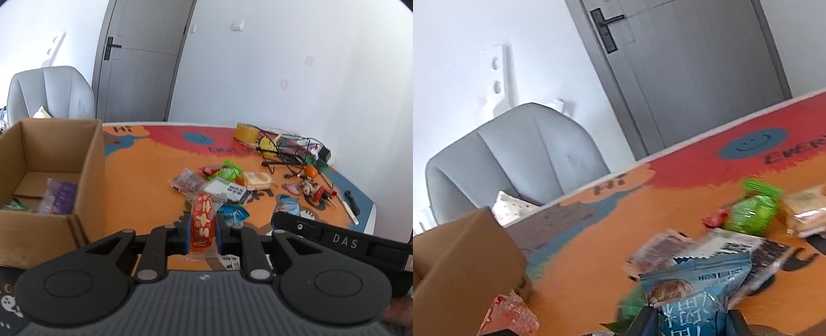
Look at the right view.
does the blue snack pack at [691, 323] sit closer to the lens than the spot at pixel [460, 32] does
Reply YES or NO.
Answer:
YES
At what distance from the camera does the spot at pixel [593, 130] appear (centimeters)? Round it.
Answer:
About 213 centimeters from the camera.
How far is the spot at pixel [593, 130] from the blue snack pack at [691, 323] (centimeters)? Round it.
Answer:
My estimate is 202 centimeters.
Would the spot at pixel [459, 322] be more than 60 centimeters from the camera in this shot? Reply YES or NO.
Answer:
NO
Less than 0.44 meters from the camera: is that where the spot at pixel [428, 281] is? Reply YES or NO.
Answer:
YES
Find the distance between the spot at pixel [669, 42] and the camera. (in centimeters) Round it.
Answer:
The spot at pixel [669, 42] sits about 200 centimeters away.
